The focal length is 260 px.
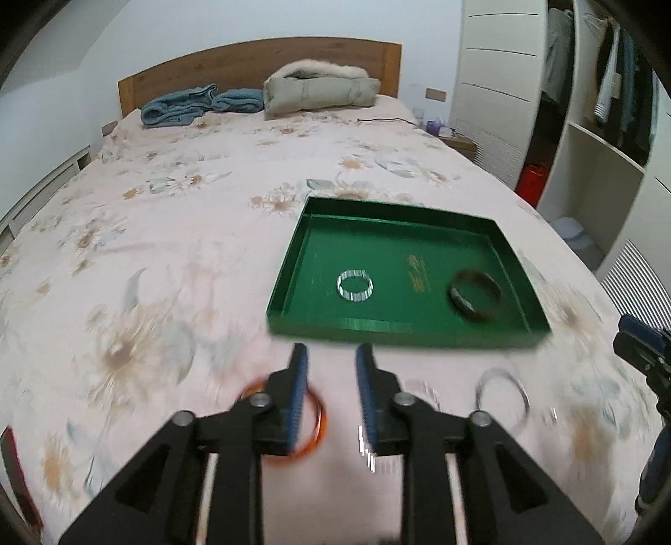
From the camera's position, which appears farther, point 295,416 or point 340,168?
point 340,168

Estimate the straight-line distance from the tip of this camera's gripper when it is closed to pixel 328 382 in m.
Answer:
0.091

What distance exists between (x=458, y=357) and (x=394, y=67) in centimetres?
173.8

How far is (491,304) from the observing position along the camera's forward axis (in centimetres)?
26.7

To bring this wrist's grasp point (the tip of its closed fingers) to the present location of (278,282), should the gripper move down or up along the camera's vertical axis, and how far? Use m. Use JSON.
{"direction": "up", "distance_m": 0.035}

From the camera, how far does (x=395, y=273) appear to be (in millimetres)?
302

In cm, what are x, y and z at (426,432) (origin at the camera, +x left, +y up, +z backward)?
(-2.7, -4.2, -6.0)

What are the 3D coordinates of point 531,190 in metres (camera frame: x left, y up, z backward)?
(-1.114, 0.514, -1.059)

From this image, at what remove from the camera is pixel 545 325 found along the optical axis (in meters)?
0.214

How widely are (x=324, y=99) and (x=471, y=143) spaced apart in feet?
3.227

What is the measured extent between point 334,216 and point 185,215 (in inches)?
10.13

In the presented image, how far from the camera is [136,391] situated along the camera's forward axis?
17.6cm

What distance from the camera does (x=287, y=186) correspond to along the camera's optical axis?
0.457 m

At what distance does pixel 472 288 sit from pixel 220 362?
0.952 ft

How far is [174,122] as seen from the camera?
92.4 cm

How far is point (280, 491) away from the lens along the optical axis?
140 millimetres

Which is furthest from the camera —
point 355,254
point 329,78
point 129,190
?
point 329,78

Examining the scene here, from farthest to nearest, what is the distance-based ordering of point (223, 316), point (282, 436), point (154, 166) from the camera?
1. point (154, 166)
2. point (223, 316)
3. point (282, 436)

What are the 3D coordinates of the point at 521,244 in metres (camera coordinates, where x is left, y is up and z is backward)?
(-0.326, 0.066, -0.355)

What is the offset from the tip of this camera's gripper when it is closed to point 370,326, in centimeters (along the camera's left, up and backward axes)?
(-3.2, -0.2, -8.5)

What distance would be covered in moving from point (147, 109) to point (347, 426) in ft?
5.022

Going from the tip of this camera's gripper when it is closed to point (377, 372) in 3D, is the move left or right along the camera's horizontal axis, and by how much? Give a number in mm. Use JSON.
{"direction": "right", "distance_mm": 17}

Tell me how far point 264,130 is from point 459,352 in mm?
966

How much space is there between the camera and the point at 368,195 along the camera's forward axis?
43.1cm

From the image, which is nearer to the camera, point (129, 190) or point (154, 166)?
point (129, 190)

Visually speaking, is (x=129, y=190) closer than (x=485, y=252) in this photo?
No

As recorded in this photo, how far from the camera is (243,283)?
28.0cm
